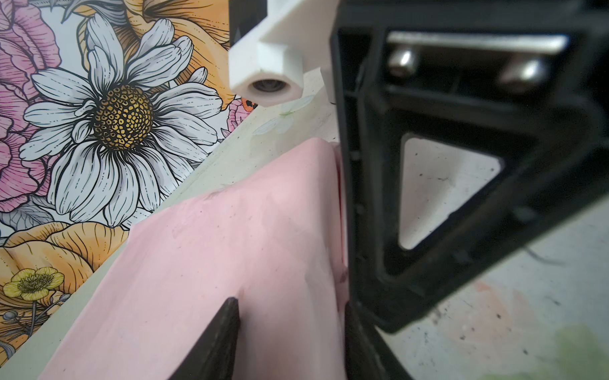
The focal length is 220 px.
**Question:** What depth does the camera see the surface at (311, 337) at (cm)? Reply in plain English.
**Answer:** Seen from the camera, the surface at (311, 337) lies at a depth of 7.4 cm.

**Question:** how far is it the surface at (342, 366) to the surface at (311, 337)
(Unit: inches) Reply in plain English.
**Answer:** The distance from the surface at (342, 366) to the surface at (311, 337) is 0.5 in.

